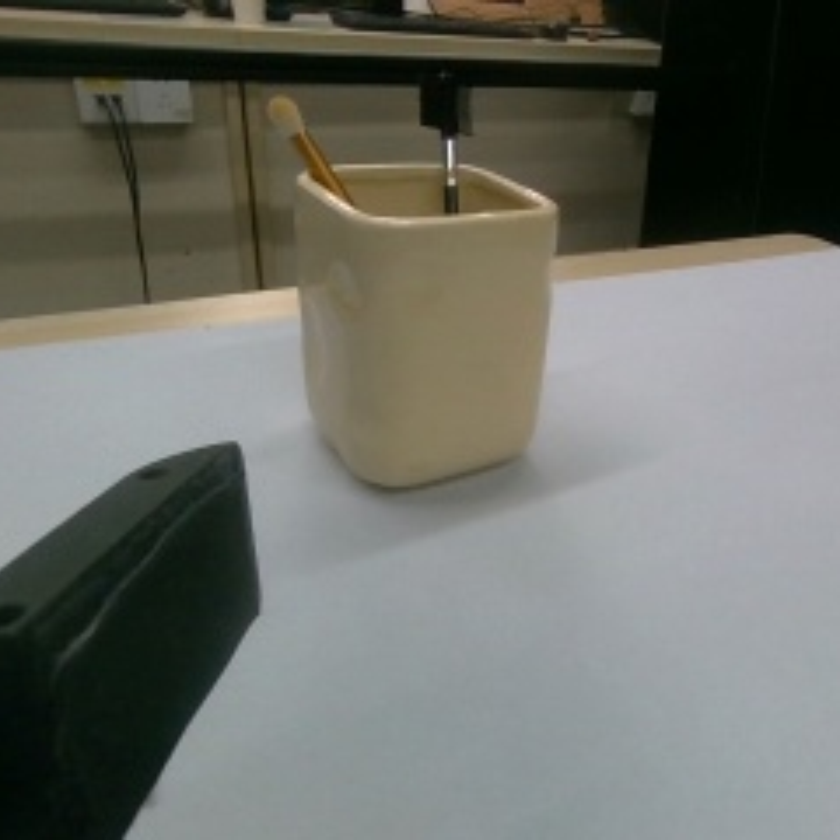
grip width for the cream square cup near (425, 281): 10 cm
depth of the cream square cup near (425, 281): 26 cm
